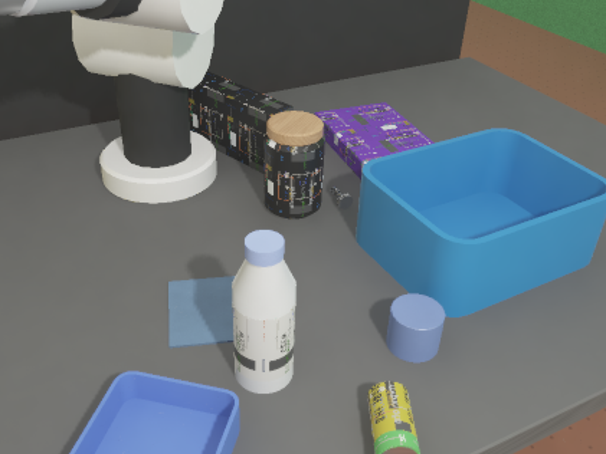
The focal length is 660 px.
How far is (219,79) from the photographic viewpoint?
884 millimetres

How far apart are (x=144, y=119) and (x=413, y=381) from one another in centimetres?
42.1

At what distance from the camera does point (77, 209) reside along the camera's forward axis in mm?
772

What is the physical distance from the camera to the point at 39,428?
516mm

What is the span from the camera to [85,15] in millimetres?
553

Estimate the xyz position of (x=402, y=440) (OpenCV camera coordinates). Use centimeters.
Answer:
(7.2, 15.6, 48.1)

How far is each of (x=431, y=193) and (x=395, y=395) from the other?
32.8 cm

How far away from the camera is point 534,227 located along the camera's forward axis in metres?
0.623

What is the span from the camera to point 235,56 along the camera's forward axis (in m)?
1.053

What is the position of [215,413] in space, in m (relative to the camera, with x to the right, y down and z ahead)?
(-0.071, 0.150, 0.529)

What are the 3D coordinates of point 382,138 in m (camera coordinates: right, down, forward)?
(0.108, -0.121, 0.894)

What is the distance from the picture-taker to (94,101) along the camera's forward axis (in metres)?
0.980

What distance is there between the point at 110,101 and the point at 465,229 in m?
0.568

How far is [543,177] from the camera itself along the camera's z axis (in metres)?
0.761

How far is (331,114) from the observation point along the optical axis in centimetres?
95.2
